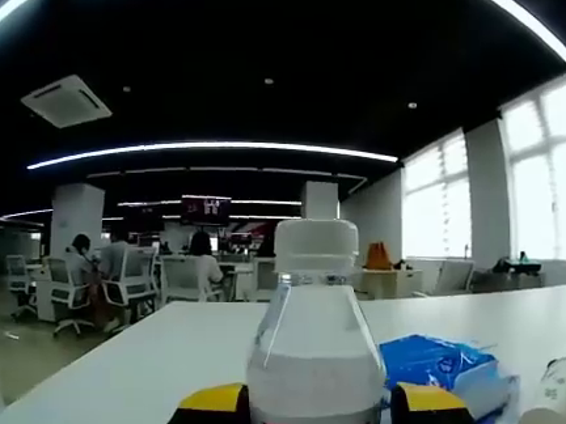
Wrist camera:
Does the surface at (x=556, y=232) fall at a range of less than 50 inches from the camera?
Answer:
no
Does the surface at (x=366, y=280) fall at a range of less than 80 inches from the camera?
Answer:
no
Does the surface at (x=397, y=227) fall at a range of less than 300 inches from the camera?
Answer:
yes
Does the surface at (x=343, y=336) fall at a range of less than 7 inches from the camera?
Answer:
yes
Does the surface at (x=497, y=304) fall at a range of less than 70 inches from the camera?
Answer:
yes
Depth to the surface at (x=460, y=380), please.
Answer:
~16.2 centimetres
